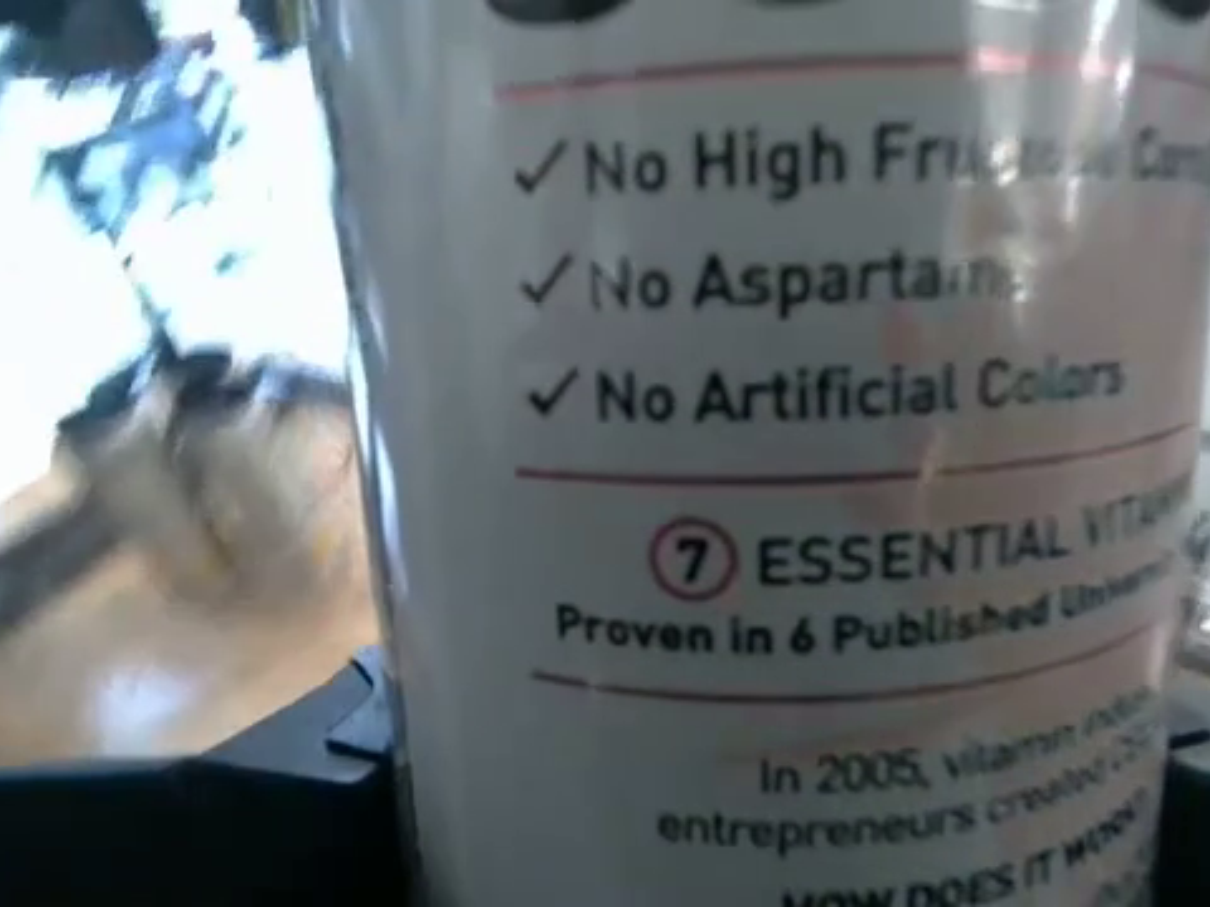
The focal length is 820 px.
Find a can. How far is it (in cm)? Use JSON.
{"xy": [777, 248], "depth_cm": 4.4}
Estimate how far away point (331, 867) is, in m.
0.050
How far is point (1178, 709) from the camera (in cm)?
6.5
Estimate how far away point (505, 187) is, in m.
0.045
